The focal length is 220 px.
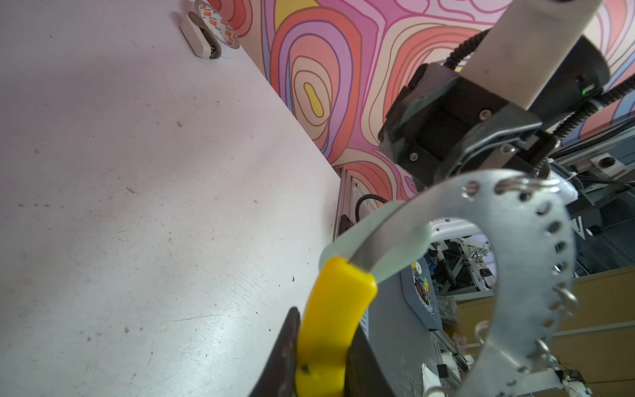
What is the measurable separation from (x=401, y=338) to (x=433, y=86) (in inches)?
22.32

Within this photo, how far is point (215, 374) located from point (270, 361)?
7.78 inches

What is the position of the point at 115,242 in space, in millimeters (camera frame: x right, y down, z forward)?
(-171, 37, 186)

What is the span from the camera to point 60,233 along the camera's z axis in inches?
6.43

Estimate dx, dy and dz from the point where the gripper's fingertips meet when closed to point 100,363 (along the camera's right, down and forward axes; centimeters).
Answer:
(-15.0, 5.7, 5.9)

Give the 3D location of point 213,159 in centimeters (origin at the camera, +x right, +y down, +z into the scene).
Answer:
(-14.6, -4.5, 30.5)

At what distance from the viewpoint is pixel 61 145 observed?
0.184 metres

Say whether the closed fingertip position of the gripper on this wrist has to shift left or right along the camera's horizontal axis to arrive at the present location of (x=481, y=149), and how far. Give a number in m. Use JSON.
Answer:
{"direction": "right", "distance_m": 0.078}

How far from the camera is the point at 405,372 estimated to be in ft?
1.558

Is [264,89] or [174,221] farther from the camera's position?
[264,89]

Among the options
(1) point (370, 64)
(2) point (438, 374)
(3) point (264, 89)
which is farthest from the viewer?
(2) point (438, 374)

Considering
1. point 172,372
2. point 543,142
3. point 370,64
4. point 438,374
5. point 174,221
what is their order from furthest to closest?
point 438,374 > point 370,64 > point 174,221 > point 172,372 > point 543,142

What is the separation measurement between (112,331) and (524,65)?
0.324 meters

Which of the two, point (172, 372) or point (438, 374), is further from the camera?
point (438, 374)

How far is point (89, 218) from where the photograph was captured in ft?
0.588

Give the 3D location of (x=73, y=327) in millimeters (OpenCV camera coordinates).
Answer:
(-166, 84, 150)

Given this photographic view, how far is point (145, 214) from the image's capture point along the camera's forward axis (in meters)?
0.212

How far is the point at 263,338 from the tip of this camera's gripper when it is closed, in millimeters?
202

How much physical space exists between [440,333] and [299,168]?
695mm

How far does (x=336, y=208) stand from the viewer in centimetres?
55.4

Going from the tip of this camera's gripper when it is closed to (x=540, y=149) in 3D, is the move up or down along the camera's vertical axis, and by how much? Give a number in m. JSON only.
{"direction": "up", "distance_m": 0.078}

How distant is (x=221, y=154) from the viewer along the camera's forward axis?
320 millimetres

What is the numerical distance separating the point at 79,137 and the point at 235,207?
0.520ft

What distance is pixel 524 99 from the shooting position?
0.139m

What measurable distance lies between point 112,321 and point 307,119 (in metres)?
0.587

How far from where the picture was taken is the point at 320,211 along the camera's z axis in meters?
0.480

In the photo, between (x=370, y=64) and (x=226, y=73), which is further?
(x=370, y=64)
